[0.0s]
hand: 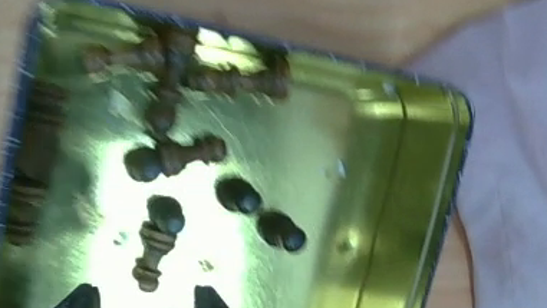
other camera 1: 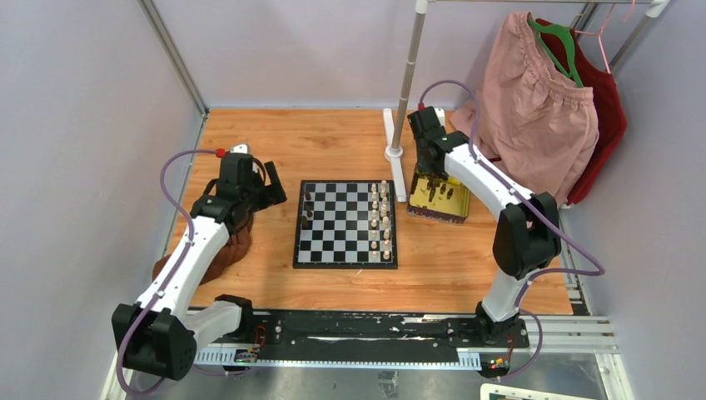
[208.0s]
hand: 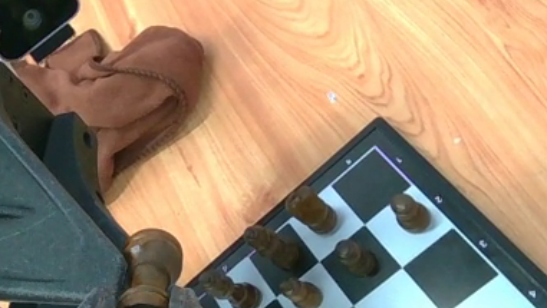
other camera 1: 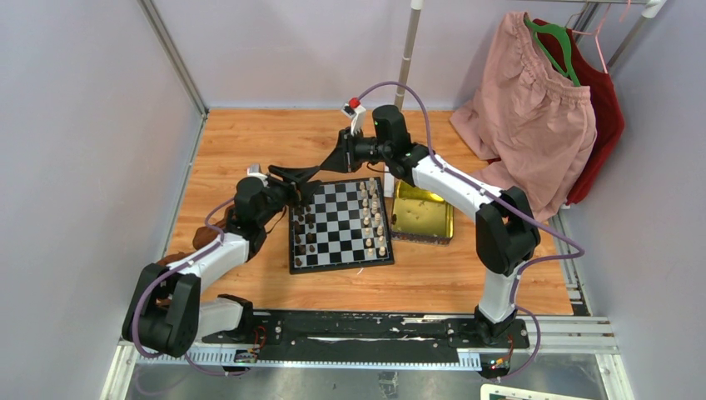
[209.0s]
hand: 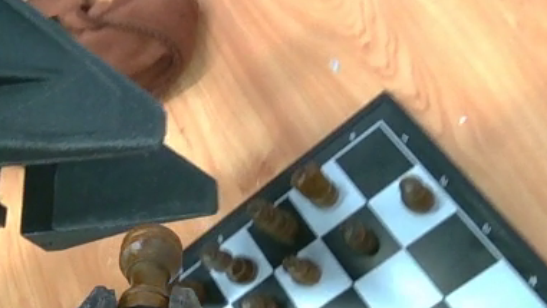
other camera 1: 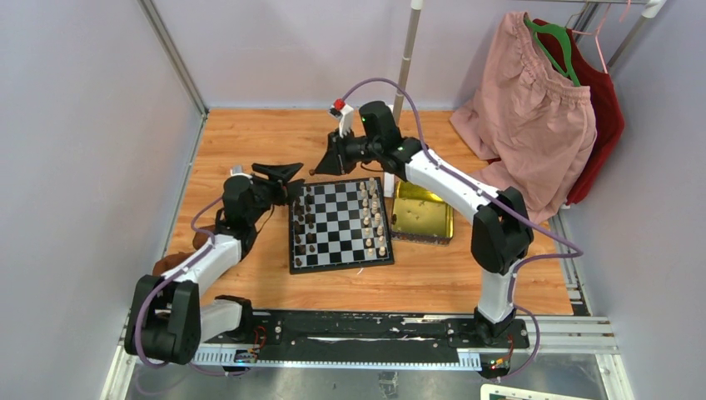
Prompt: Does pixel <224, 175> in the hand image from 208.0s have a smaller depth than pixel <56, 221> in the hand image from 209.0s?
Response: no

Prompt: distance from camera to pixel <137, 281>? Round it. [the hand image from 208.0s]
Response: around 0.15 metres

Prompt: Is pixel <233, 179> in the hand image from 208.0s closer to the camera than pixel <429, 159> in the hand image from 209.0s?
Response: no

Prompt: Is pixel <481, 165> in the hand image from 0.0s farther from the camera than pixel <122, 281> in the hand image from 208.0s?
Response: yes

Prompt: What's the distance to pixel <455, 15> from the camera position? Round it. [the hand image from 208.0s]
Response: around 0.39 metres

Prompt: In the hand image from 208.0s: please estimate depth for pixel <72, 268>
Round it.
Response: around 0.15 metres

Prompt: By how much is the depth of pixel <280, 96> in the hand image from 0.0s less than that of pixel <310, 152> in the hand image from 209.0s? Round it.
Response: 0.10 metres

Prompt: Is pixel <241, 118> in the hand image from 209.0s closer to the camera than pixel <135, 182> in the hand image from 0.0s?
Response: no

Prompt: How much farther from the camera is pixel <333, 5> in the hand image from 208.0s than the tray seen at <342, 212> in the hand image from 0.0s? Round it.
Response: 0.14 metres

